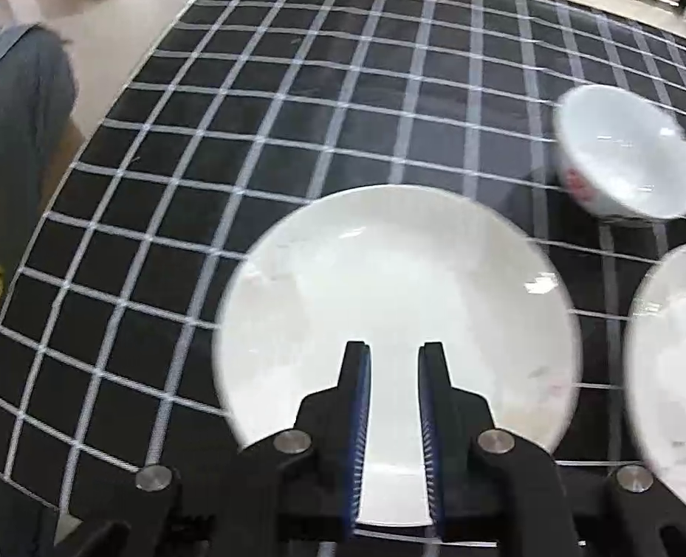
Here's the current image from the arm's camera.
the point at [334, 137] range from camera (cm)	31
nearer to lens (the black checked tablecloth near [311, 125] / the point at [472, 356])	point at [472, 356]
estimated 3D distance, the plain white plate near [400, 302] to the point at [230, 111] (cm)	20
